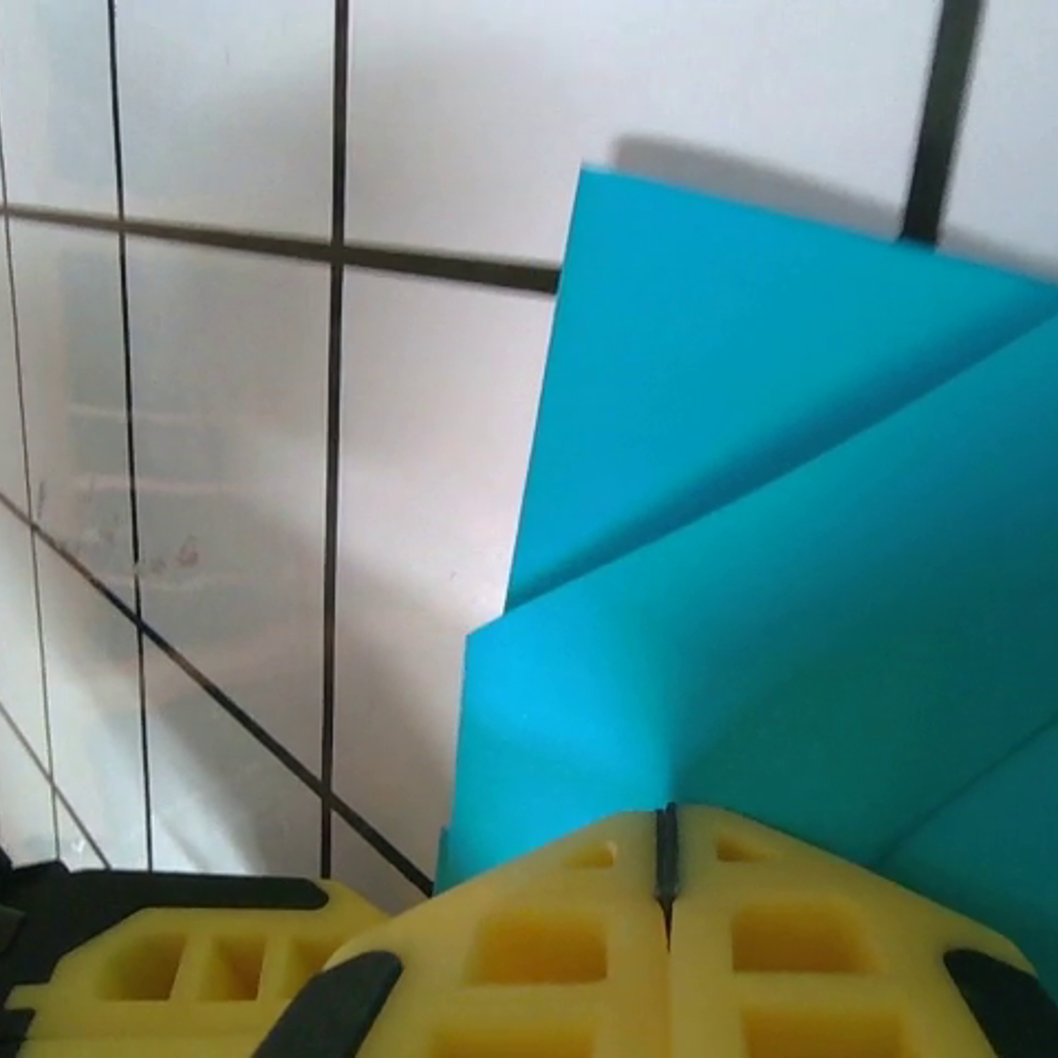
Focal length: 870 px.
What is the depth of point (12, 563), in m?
0.320
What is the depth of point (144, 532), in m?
0.217
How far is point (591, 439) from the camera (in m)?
0.099
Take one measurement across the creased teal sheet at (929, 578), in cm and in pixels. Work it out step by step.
Real size ~ 2.8 cm
Edges: (851, 440), (1020, 740)
Apparent size = sqrt((1020 - 851)**2 + (740 - 440)**2) = 344 px
